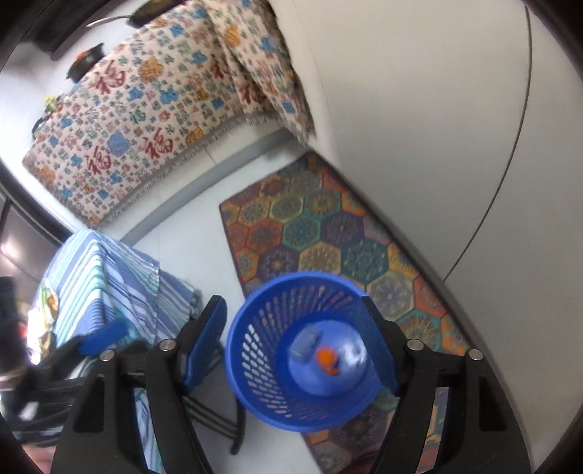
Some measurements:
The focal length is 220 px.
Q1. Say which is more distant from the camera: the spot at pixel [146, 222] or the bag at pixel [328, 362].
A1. The spot at pixel [146, 222].

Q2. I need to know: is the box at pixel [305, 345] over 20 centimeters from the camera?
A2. Yep.

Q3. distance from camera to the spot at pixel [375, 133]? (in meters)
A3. 0.364 meters.

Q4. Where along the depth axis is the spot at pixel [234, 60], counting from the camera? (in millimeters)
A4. 556 millimeters.

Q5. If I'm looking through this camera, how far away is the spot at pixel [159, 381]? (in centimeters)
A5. 5.2 centimeters.

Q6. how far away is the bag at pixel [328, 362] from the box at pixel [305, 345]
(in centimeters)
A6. 8.2 centimeters.

